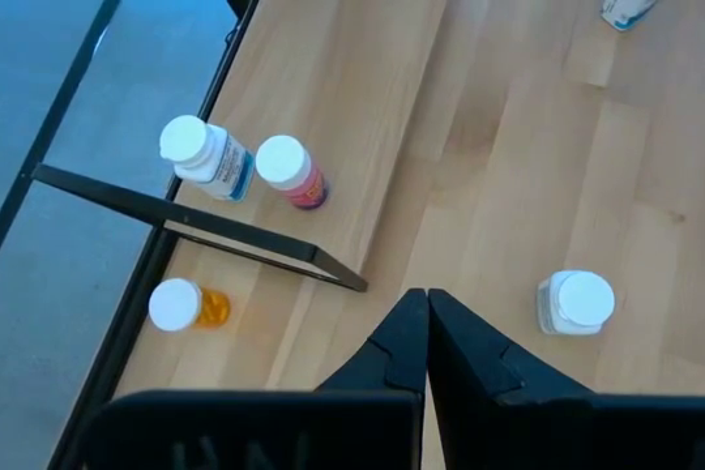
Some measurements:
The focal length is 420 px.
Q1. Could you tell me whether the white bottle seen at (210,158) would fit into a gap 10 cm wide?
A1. Yes.

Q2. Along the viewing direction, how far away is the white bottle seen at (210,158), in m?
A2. Approx. 0.33 m.

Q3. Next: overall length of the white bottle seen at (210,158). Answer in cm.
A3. Approx. 8 cm.

